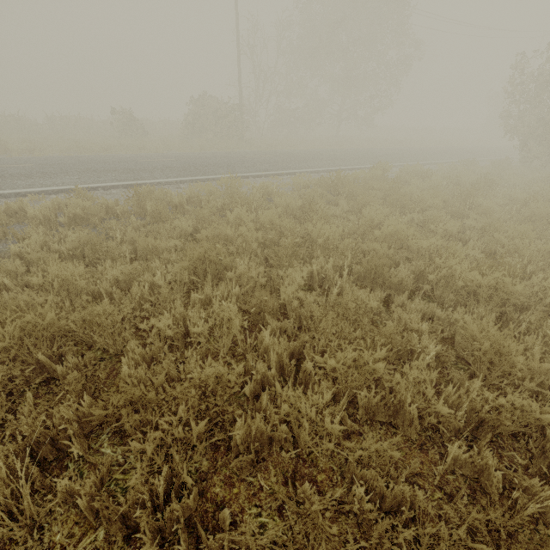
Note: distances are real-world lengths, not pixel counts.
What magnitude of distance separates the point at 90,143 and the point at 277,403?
18.9 metres

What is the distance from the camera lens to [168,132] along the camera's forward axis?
26.2 m

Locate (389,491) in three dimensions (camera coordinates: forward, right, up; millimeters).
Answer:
(1768, 737, -1395)

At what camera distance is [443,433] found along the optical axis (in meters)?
2.23

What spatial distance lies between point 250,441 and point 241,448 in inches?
3.7

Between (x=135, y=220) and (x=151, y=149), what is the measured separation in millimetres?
14638

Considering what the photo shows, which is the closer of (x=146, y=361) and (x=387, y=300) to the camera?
(x=146, y=361)

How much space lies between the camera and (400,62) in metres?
24.2

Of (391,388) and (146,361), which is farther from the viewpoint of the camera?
(146,361)

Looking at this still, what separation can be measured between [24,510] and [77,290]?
8.19 ft

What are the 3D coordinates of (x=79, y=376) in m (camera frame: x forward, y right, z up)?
(2.30, -1.63, -0.85)

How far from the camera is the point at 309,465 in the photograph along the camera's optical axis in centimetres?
210

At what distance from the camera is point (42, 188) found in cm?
755

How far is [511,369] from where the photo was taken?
2.35 metres

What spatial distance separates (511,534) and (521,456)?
0.65m

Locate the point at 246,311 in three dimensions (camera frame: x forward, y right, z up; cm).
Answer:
(346, -36, -46)

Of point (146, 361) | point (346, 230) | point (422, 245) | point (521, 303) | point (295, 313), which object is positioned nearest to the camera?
point (146, 361)

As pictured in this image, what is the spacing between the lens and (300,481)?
6.57 feet

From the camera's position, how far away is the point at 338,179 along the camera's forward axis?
8586mm

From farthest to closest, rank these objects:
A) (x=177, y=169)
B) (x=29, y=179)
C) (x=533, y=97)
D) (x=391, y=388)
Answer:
(x=533, y=97) > (x=177, y=169) > (x=29, y=179) > (x=391, y=388)

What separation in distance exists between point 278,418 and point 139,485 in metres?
0.98

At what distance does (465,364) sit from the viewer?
9.94ft

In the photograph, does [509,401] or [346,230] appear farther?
[346,230]
